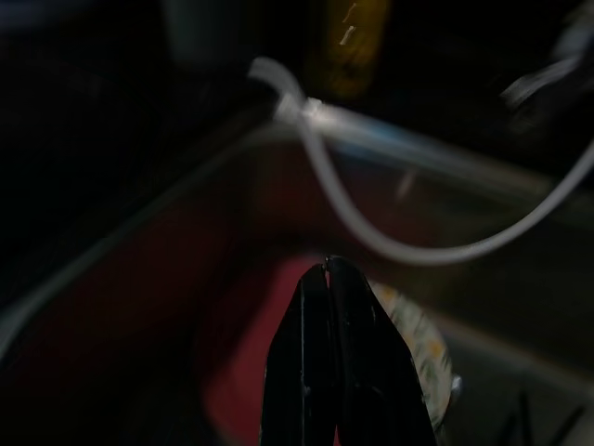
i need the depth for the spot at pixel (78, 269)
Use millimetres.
About 241 mm
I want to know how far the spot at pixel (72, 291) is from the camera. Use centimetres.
About 23.9 cm
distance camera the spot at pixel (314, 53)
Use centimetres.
About 42.7 cm
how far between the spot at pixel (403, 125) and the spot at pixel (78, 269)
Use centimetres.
About 31.6 cm
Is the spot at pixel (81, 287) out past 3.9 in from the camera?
Yes
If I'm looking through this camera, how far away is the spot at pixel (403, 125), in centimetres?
About 38.7 cm
